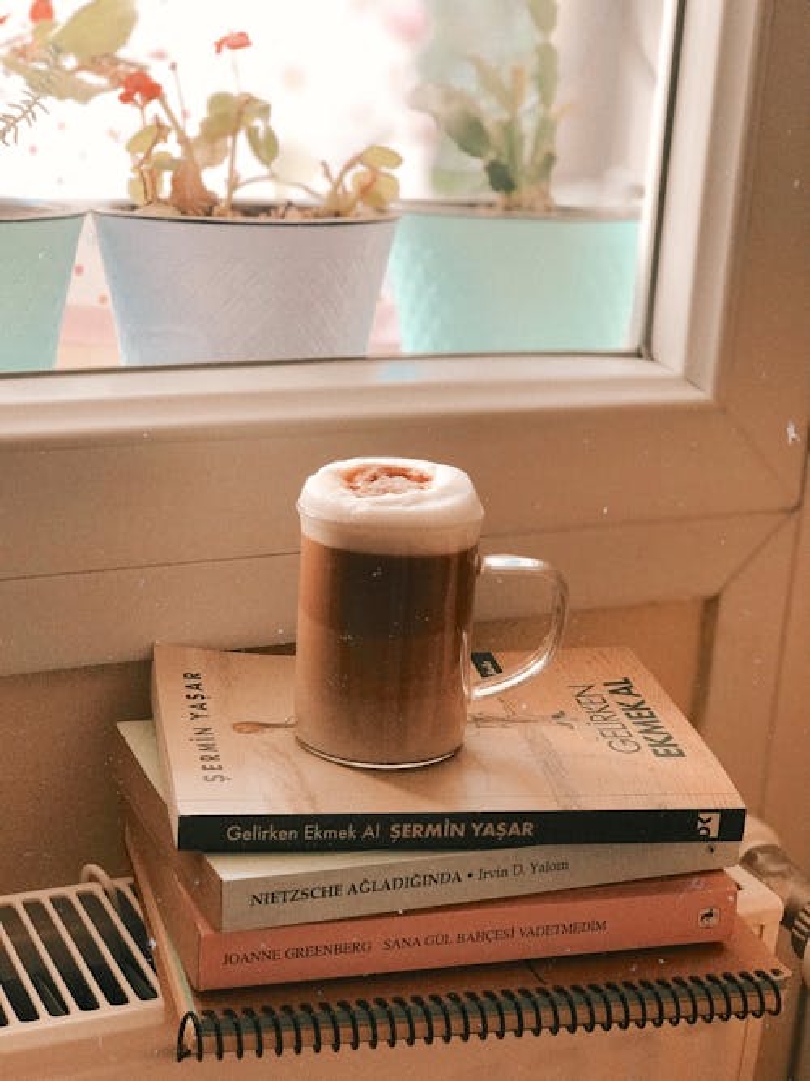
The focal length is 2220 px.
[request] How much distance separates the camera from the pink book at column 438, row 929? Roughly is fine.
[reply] 0.78 m
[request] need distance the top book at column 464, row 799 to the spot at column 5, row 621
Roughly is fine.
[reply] 0.20 m
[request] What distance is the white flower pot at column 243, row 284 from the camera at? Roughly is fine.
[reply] 0.91 m
